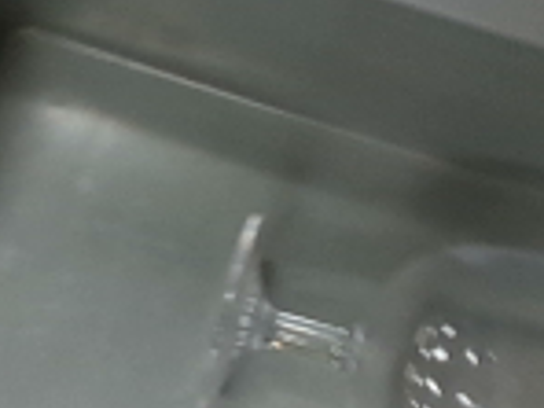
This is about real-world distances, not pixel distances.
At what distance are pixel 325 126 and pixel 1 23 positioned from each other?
118mm

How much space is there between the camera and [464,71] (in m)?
0.316

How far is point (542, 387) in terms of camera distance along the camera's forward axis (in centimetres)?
33.2

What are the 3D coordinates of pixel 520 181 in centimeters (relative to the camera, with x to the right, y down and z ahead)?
(8.5, -0.8, 39.5)

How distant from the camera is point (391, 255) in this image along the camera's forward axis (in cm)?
39.2

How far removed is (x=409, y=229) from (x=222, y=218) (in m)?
0.065

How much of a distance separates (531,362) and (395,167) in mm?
92

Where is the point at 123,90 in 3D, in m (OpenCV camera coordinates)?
(-0.053, -0.040, 0.394)

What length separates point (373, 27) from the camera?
1.000 ft

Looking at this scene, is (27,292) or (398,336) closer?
(398,336)

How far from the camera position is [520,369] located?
1.086 feet

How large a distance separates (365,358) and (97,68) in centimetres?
14.1

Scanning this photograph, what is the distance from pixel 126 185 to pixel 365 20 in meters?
0.123

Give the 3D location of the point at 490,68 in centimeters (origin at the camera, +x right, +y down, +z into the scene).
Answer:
(5.8, -3.7, 30.7)

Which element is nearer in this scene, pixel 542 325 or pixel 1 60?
pixel 542 325

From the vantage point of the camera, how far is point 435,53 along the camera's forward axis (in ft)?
1.013

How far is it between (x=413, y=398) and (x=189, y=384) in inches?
3.37

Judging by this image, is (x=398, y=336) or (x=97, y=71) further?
(x=97, y=71)

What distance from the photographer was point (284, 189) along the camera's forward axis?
393 mm

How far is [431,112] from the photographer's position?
13.93 inches

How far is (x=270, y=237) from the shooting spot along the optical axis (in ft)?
1.279
